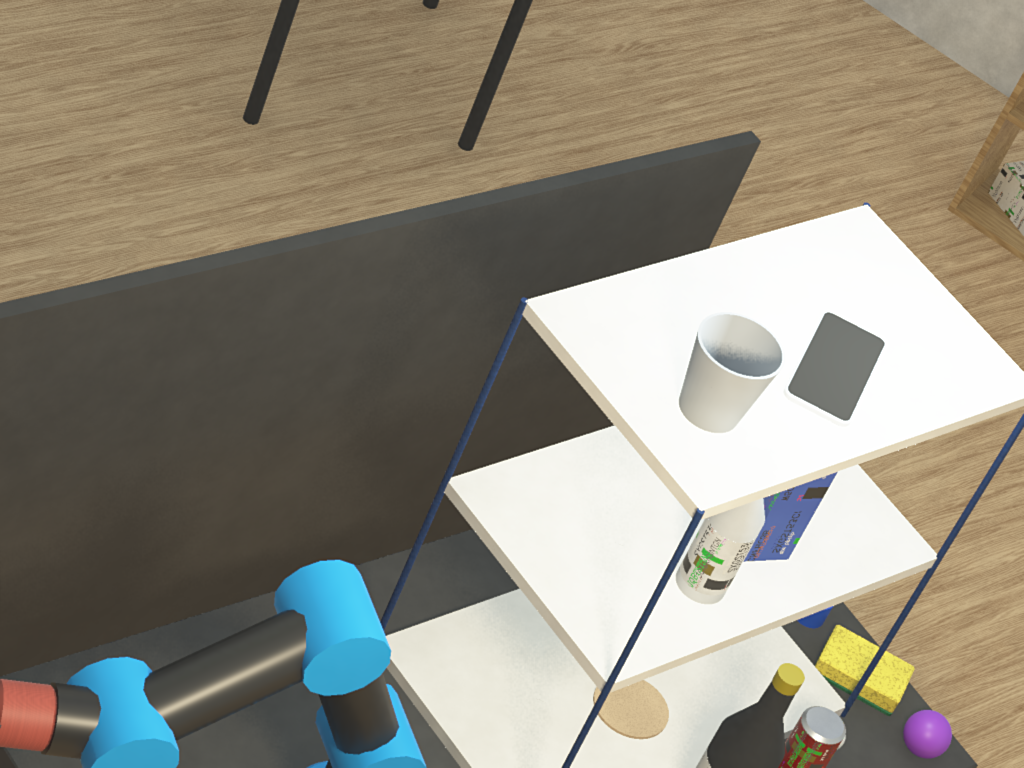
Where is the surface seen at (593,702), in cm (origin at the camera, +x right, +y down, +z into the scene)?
(9.3, 36.2, 341.8)

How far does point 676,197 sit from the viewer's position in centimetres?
362.2

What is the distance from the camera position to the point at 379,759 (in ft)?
10.01

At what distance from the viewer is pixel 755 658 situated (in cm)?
355.0

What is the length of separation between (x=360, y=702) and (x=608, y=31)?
2.71 metres

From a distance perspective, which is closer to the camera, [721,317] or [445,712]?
[721,317]

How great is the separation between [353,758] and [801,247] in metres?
0.73

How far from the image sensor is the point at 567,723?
133.24 inches

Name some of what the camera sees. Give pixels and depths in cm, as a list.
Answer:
- sponge [852,664]: 357.5 cm
- bottle [719,552]: 314.1 cm

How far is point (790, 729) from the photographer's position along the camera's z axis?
3.49m

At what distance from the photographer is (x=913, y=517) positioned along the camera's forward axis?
4822 mm

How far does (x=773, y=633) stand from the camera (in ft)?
11.78

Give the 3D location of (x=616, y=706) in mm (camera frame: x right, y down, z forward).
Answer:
(119, 367, 3420)

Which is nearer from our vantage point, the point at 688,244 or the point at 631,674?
the point at 631,674

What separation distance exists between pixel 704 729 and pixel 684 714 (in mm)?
29

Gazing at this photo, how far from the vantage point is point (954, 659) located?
4620 mm

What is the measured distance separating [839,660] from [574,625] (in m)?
0.57
